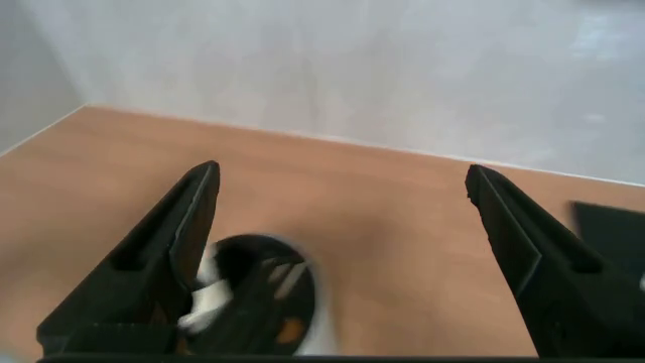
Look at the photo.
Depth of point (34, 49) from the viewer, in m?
0.883m

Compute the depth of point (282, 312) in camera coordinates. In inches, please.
11.2in

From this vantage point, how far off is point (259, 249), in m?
0.330m

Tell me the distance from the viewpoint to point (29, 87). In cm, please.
88.6cm

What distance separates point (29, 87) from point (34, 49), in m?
0.101m

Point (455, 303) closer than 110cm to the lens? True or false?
true

